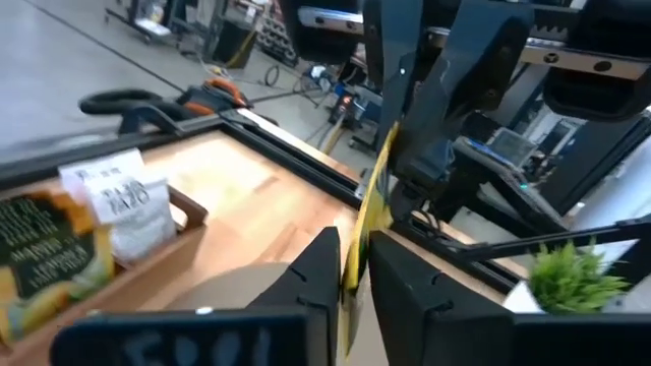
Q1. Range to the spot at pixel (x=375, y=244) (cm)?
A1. around 9.5 cm

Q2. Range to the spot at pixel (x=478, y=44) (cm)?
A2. around 13.7 cm

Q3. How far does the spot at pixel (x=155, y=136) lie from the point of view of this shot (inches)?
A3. around 18.3 in

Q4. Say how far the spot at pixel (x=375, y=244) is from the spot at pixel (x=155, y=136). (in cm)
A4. around 45.9 cm

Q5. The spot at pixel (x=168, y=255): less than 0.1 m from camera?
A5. no

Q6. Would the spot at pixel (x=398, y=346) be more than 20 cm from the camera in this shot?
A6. no

